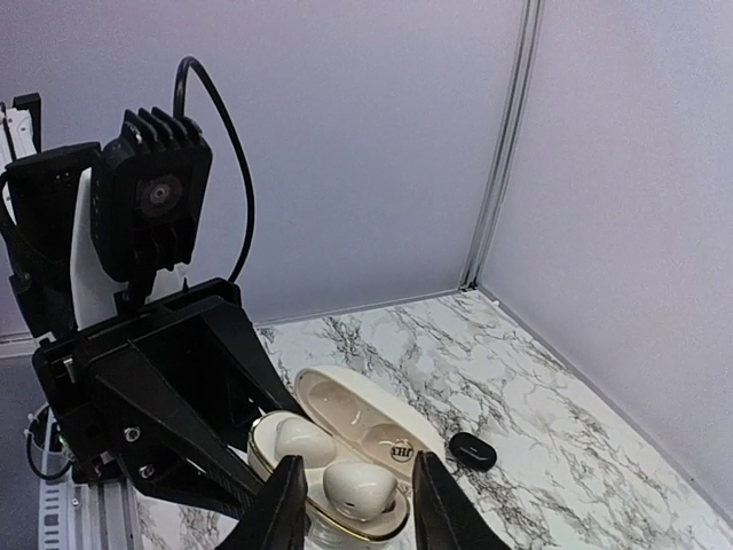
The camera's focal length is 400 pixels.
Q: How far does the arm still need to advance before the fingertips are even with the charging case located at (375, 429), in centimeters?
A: 1.6 centimeters.
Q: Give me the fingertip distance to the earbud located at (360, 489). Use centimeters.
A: 0.7 centimeters.
